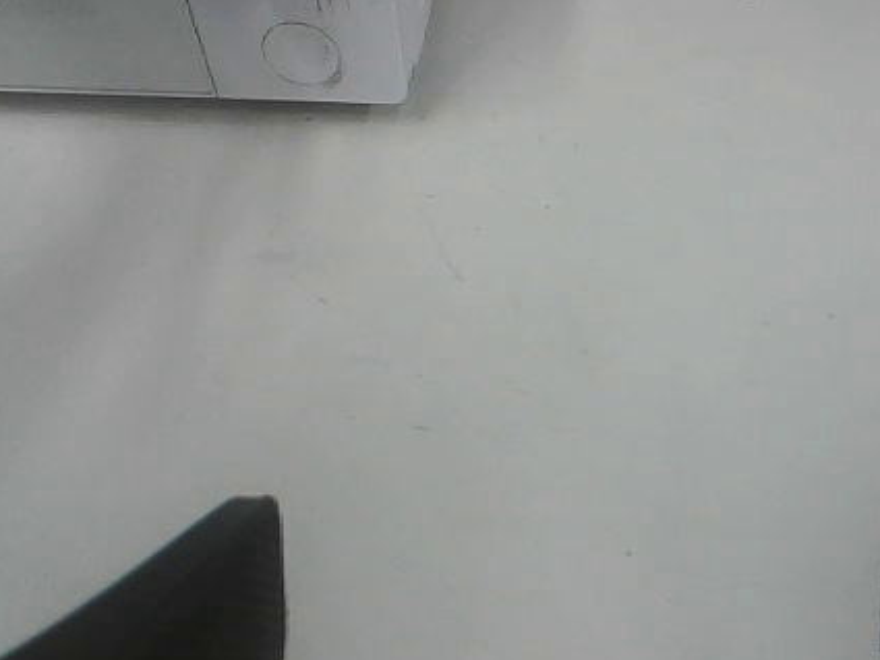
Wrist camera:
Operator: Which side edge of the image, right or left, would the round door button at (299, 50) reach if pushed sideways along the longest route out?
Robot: Right
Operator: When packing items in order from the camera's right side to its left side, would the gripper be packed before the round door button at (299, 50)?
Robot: Yes
